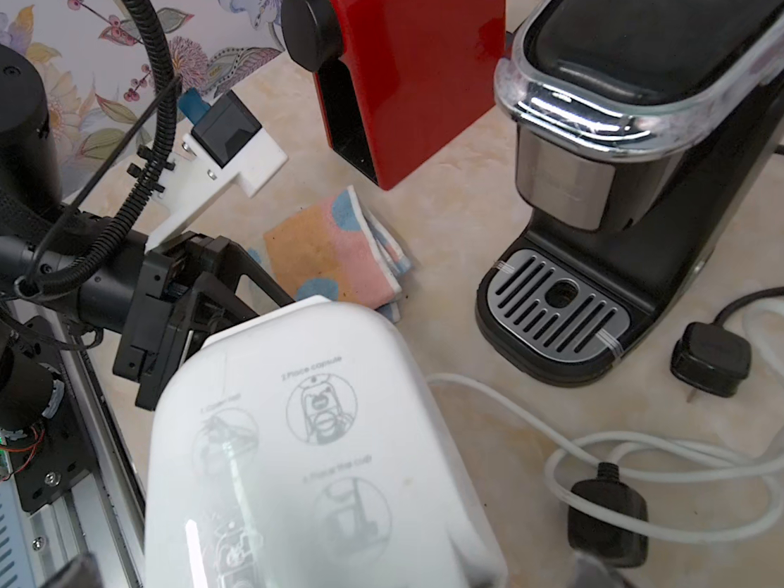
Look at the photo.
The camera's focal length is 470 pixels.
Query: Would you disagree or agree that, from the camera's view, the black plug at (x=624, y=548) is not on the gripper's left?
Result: Agree
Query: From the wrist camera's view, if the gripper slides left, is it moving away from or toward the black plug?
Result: Away from
